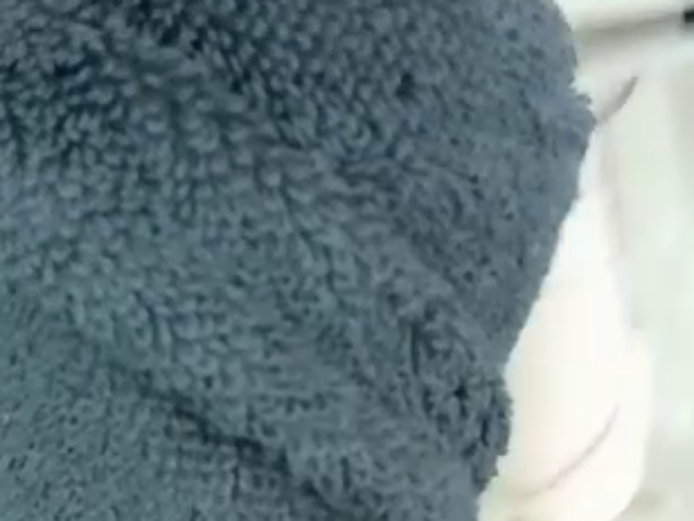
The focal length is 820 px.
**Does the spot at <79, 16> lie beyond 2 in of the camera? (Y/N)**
Y

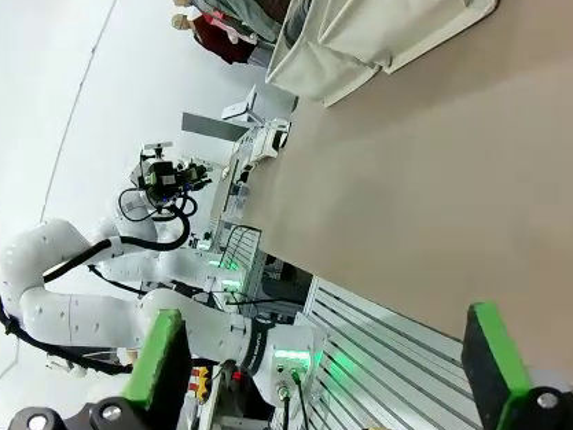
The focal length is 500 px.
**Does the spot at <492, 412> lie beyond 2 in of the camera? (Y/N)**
Y

